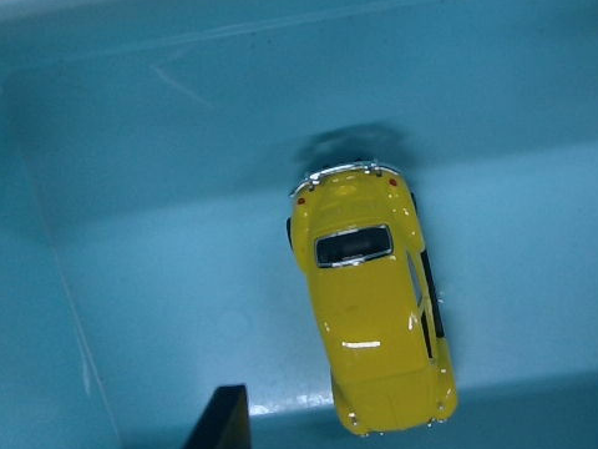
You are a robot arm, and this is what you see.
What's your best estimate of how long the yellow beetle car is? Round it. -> 10 centimetres
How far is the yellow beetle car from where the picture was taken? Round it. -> 19 centimetres
